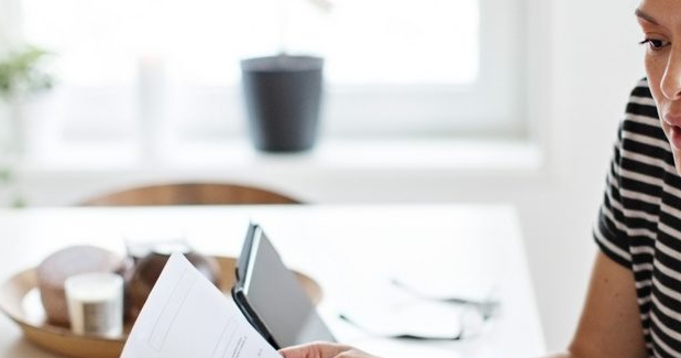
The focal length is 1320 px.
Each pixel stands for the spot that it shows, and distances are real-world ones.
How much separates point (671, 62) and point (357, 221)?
1.03 meters

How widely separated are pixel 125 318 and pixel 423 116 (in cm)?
142

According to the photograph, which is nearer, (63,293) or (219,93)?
(63,293)

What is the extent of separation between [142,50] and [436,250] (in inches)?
47.0

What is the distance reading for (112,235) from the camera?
2.14 m

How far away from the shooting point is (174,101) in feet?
9.53

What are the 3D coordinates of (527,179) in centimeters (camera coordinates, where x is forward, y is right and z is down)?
(272, 39, 0)

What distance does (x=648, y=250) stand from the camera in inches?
59.2

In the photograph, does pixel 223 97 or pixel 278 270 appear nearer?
pixel 278 270

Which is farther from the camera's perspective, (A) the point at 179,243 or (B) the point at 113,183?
(B) the point at 113,183

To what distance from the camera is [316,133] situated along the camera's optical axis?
2.84 metres

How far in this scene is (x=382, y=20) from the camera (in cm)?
299

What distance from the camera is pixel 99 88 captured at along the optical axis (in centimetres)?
302

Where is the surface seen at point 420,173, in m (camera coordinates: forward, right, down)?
(2.75, 0.17, -0.01)

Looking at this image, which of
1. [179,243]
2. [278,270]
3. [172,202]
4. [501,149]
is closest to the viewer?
[278,270]

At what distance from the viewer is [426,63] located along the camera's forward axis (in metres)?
3.00

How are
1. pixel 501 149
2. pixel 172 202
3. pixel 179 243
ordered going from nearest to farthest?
pixel 179 243
pixel 172 202
pixel 501 149

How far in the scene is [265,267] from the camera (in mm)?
1401

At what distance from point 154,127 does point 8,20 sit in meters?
0.44

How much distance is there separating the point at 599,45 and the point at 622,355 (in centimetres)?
120

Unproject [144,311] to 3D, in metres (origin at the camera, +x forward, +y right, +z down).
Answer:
(1.08, -0.16, 0.11)

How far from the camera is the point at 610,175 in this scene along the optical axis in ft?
5.21

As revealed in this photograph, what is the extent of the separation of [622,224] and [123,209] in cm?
103
